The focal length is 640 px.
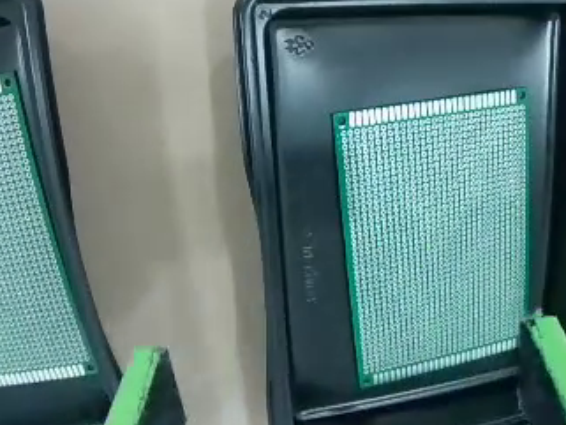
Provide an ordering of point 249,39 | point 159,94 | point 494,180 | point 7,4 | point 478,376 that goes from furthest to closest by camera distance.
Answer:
point 478,376
point 494,180
point 159,94
point 249,39
point 7,4

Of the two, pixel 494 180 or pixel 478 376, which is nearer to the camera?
pixel 494 180

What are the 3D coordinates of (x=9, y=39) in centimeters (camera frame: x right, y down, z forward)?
(-9.3, -5.6, 19.5)

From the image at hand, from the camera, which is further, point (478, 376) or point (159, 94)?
point (478, 376)

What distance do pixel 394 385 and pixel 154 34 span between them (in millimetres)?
175

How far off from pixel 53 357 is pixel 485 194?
184 mm

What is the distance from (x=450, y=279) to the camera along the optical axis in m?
0.256

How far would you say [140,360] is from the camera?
0.130 meters

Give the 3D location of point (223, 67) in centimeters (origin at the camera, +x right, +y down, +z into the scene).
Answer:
(-2.1, -4.9, 21.3)

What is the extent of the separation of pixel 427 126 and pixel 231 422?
0.148m

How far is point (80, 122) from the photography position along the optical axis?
8.32 inches

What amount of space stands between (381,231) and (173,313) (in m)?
0.086

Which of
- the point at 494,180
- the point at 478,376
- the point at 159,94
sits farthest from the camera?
the point at 478,376

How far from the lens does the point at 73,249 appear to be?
0.649 feet

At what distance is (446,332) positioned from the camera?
26.4cm

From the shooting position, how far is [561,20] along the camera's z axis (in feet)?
0.721

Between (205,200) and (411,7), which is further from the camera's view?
(205,200)

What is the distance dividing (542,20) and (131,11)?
0.153 metres

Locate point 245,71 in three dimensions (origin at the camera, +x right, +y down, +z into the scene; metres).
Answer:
(-0.012, -0.043, 0.191)

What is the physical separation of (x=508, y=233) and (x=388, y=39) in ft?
0.318

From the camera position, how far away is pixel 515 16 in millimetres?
220

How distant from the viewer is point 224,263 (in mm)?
238

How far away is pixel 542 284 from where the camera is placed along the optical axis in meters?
0.263
